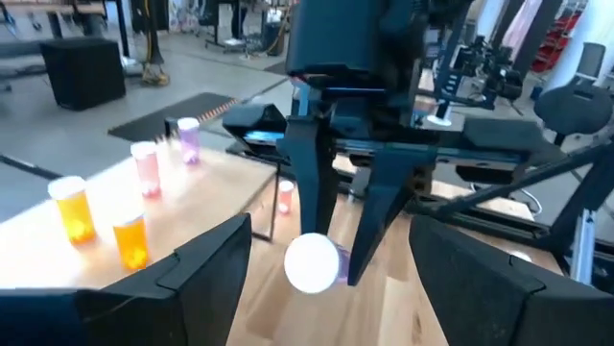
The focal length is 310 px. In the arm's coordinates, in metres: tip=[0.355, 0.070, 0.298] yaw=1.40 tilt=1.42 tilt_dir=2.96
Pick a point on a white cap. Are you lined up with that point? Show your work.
White cap: at (312, 260)
Spot straight below the gripper: below the image
Offset right in the image: about -0.004 m
Offset up in the image: about 0.026 m
Image right, in the arm's axes = (cos(yaw), sin(yaw)) = (cos(1.40), sin(1.40)) = (0.170, 0.985)
Image up, in the arm's axes = (-sin(yaw), cos(yaw)) = (-0.985, 0.170)
Move = offset right * image right + offset up * image up = -0.004 * (0.170, 0.985) + 0.026 * (-0.985, 0.170) = (-0.026, 0.000) m
New position = tip + move = (0.355, 0.070) + (-0.026, 0.000) = (0.329, 0.070) m
Length of the move = sqrt((-0.026)^2 + 0.000^2) = 0.026 m
Lined up (within 0.02 m)? 0.026 >= 0.02, so no
